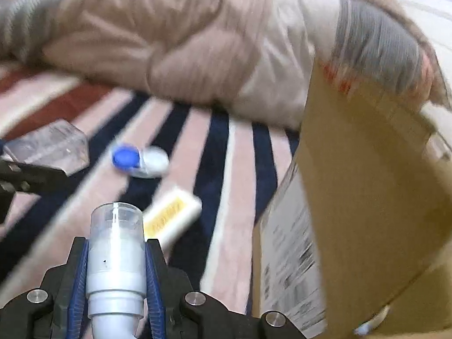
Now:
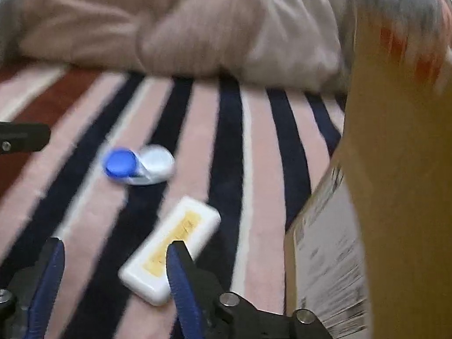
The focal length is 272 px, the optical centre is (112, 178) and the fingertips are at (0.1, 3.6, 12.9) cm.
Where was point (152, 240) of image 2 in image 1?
[146, 216]
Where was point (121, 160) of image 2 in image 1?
[126, 154]
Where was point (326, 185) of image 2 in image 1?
[287, 177]
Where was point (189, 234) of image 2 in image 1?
[176, 214]
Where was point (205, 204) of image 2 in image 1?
[191, 198]
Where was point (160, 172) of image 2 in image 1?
[157, 168]
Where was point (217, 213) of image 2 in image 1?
[200, 203]
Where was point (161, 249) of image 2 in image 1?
[154, 221]
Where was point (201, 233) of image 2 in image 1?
[185, 215]
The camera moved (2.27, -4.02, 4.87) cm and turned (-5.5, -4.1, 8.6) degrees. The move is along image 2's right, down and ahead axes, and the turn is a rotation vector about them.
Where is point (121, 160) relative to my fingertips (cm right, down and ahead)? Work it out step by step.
Same point in image 1: (126, 154)
Lens distortion: small
With the camera's turn undone = (126, 154) rotated by (5.5, 4.1, -8.6) degrees = (140, 124)
Disparity in y = 124 - 160 = -36 px
Pixels from centre = 124 - 178 = -54 px
Depth = (focal length * move down - pixels from centre * move ahead) / disparity = (272 * (-4.02) - (-54) * 4.87) / (-36) = (-1093.44 - (-262.98)) / (-36) = -830.46 / (-36) = 23.1 cm
Right of the camera = (x - centre x) * depth / focal length = (121 - 112) * 23.1 / 272 = 0.8 cm
Down from the camera = (y - centre y) * depth / focal length = (160 - 178) * 23.1 / 272 = -1.5 cm
From the fingertips = (right, down, depth) - fingertips = (0.8, -1.5, 23.1) - (0.1, 3.6, 12.9) = (0.7, -5.1, 10.2) cm
Would the fingertips close on that exact spot? no
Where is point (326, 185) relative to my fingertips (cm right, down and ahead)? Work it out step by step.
Same point in image 1: (287, 177)
Lens distortion: too large to triangulate
Estimated depth ~ 12.0 cm
Right of the camera ~ 12.3 cm
Down from the camera ~ 0.4 cm
From the fingertips = (right, down, depth) - fingertips = (12.3, 0.4, 12.0) - (0.1, 3.6, 12.9) = (12.2, -3.2, -0.9) cm
Would the fingertips close on that exact spot? no
